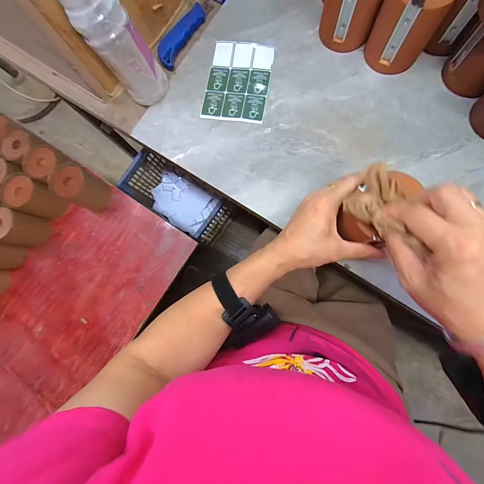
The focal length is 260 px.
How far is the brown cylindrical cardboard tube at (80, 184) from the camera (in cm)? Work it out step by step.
Edge pixels: (53, 172), (110, 202)
Physical size ≈ 16.2 cm
Apparent size = √((110 - 53)² + (202 - 172)²) = 64 px
Distance from the camera = focal length · physical size / apparent size = 260 · 16.2 / 64 = 65.8 cm
